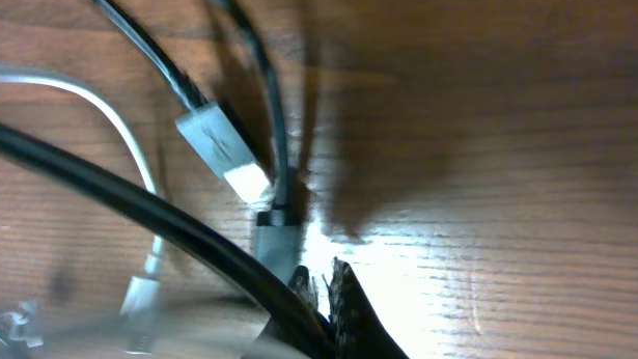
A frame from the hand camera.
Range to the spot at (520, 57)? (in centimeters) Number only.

8

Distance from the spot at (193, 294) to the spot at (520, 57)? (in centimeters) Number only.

13

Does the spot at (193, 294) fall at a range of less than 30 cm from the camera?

yes

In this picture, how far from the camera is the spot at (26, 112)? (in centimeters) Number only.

12

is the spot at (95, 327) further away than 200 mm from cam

no

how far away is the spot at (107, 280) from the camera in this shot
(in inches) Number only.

6

